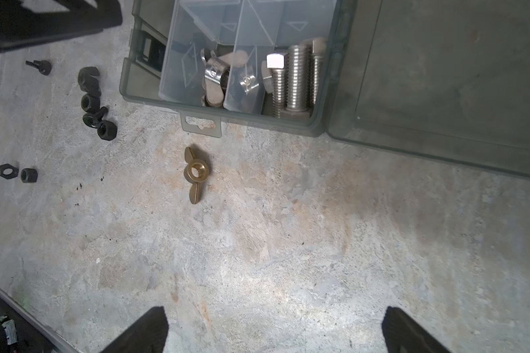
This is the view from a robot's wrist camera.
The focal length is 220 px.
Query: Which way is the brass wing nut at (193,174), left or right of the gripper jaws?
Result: left
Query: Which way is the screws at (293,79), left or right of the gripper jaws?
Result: right
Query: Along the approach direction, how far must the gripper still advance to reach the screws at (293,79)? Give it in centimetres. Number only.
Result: 11.8
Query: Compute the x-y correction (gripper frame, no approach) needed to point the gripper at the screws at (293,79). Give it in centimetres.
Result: right: 1.7, then up: 8.2
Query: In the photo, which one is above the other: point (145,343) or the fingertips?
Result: the fingertips
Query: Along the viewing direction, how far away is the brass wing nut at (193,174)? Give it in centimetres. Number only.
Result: 24.2
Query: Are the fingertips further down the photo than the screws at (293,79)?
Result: yes
